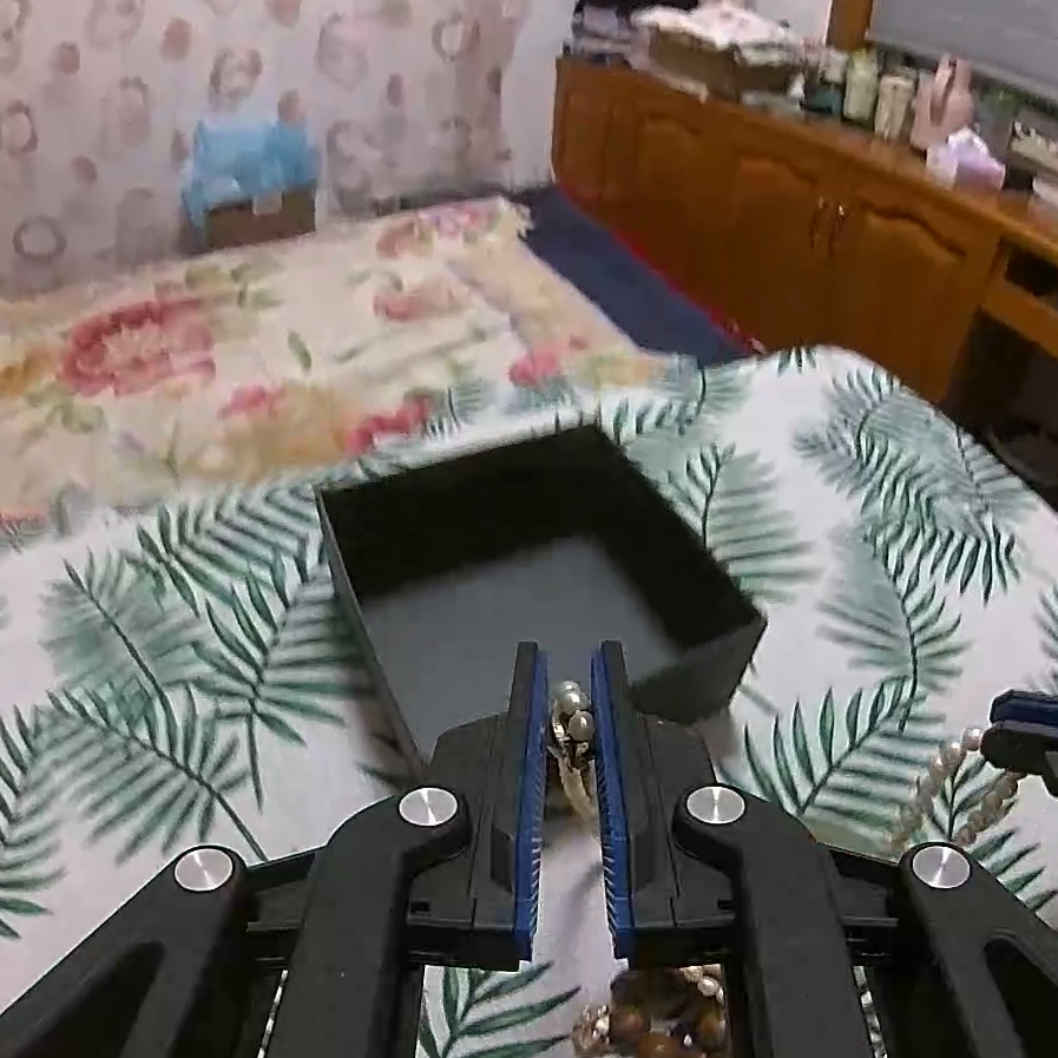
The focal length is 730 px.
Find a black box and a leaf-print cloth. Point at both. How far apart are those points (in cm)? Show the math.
Black box: pixel (547, 540), depth ≈ 33.7 cm
Leaf-print cloth: pixel (76, 705), depth ≈ 24.5 cm
Offset in the image plane ≈ 21.0 cm
Depth offset = 33.7 - 24.5 = 9.2 cm
Straight-line distance = √(offset in the image plane² + depth offset²) = √(21.0² + 9.2²) = 22.9 cm
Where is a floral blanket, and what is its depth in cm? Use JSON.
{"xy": [247, 366], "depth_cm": 95.6}
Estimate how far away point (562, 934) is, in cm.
20.8
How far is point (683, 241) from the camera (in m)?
1.853
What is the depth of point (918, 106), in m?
1.384
